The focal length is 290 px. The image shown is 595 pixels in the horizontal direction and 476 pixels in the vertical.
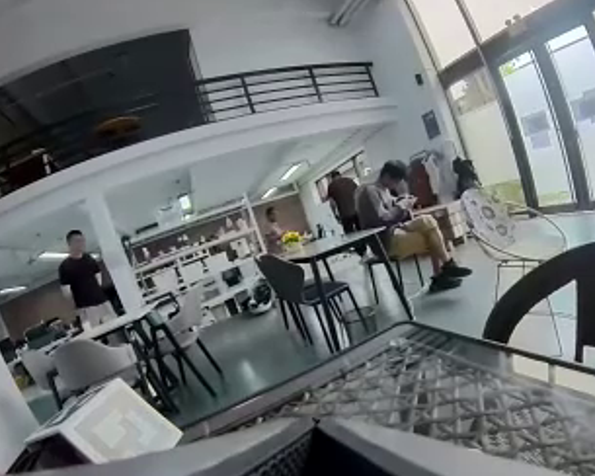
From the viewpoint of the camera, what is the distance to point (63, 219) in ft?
13.421

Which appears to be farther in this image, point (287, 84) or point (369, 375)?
point (287, 84)

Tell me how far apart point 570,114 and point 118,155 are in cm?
543.8

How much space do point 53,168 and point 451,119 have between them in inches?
232.70

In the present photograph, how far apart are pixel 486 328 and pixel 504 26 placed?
442.0 centimetres

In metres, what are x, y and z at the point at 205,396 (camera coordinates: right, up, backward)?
(-0.658, -1.095, -1.846)

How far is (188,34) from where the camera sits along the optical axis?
13.609 feet

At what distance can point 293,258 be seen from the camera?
1876 millimetres

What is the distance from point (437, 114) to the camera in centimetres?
413.3

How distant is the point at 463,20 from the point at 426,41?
738mm

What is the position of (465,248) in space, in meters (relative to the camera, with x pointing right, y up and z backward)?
(1.989, -0.097, -3.182)

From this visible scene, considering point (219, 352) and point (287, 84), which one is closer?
point (219, 352)

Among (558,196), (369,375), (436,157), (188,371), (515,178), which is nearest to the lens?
(369,375)

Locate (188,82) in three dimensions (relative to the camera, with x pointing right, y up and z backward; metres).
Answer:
(-1.656, 2.357, -4.157)

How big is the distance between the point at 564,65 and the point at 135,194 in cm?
621.4

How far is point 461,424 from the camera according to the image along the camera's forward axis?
0.266 m

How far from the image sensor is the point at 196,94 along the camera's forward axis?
13.567 ft

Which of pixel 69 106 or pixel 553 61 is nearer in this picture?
pixel 553 61

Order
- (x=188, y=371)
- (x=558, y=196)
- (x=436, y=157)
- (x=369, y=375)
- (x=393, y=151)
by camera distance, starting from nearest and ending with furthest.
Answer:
(x=369, y=375) < (x=188, y=371) < (x=558, y=196) < (x=436, y=157) < (x=393, y=151)

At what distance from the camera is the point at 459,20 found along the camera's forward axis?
3.508 meters

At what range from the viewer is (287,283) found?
1.941 m

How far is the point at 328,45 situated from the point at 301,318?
4936 mm

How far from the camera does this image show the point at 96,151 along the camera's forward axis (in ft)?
12.425
